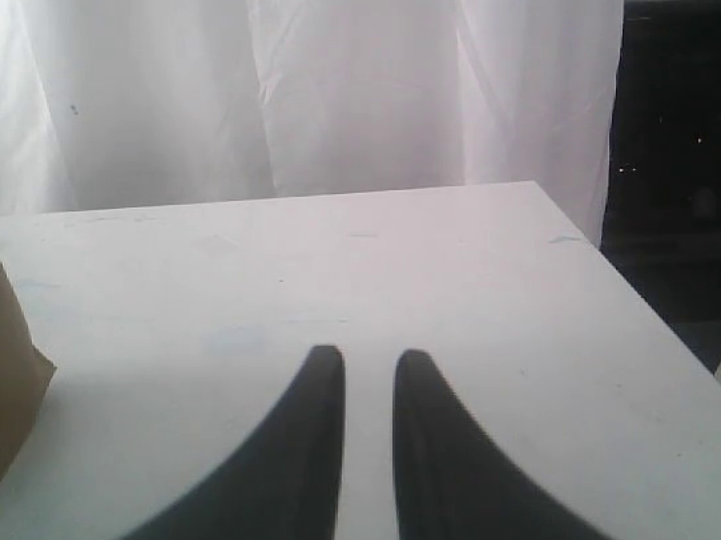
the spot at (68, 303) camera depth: 57 centimetres
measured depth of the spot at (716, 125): 162 centimetres
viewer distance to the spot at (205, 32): 74 centimetres
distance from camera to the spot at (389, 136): 81 centimetres
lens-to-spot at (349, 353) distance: 48 centimetres
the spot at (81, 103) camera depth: 76 centimetres
